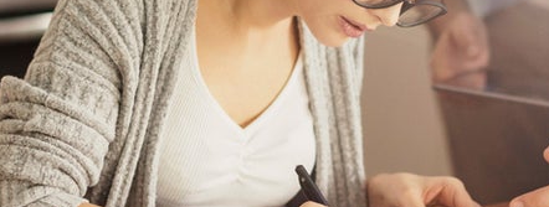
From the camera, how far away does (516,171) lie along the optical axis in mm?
2132

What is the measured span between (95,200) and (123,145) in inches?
3.2

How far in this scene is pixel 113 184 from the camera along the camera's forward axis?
1.37 m

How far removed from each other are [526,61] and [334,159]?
0.58 m

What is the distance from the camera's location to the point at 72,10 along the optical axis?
4.18 ft

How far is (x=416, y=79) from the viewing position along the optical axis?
87.7 inches

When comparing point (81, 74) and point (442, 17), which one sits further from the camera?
point (442, 17)

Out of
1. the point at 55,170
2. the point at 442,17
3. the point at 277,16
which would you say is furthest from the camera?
the point at 442,17

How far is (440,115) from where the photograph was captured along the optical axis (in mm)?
2259

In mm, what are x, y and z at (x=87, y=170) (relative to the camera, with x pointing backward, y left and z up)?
(-1262, 183, -66)

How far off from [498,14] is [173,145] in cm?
82

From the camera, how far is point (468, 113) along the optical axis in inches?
86.7

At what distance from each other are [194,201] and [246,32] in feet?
0.65

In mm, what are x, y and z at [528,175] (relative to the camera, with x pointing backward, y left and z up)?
(-2100, -419, -119)

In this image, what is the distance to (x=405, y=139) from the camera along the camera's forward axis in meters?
2.31

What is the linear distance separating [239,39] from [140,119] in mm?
157

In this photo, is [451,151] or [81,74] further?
[451,151]

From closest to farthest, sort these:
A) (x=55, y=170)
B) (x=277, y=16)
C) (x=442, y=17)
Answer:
1. (x=55, y=170)
2. (x=277, y=16)
3. (x=442, y=17)

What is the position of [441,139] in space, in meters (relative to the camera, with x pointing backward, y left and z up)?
(-2.33, -0.31, -0.07)

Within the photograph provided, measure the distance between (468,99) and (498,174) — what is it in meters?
0.15

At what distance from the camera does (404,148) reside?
7.58 feet

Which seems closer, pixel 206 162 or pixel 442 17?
pixel 206 162

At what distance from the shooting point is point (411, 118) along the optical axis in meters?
2.26
